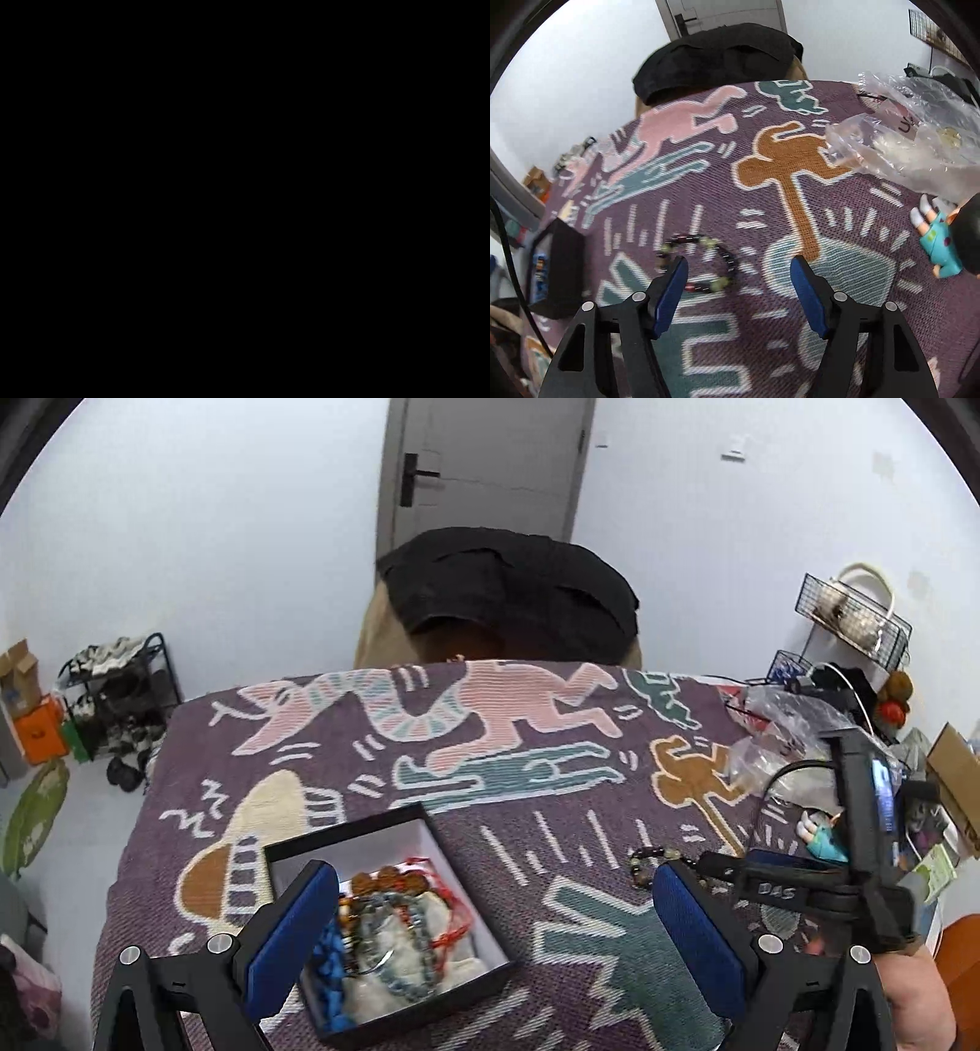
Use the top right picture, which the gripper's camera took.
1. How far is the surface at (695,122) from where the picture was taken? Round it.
29 centimetres
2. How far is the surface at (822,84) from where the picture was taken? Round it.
27 centimetres
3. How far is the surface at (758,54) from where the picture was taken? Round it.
35 centimetres
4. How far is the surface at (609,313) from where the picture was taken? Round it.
6 centimetres
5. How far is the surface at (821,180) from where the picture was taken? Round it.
18 centimetres
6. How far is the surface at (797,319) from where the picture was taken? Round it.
12 centimetres
